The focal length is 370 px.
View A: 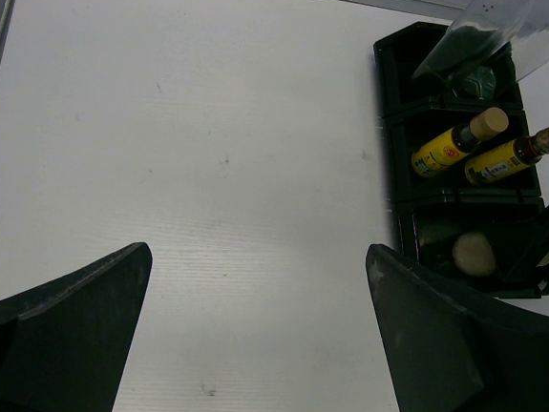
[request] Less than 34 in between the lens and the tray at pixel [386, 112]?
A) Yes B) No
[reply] A)
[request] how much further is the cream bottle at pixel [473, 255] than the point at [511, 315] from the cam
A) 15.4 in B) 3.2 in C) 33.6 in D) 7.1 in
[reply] A)
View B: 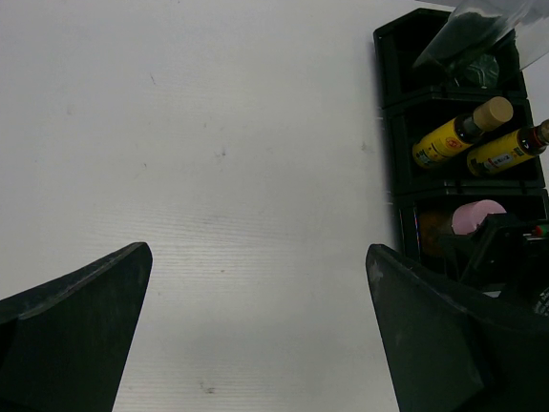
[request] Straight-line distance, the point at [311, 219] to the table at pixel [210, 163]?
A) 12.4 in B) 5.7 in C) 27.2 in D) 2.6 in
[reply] B)
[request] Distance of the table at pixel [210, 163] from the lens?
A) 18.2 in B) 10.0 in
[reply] A)
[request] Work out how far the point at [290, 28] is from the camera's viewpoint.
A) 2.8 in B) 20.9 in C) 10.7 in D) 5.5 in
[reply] B)
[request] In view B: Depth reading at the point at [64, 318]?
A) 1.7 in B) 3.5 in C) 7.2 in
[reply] B)
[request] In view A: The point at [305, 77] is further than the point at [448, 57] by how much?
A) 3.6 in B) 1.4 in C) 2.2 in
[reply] A)
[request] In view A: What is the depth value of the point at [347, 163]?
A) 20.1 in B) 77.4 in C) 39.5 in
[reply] A)
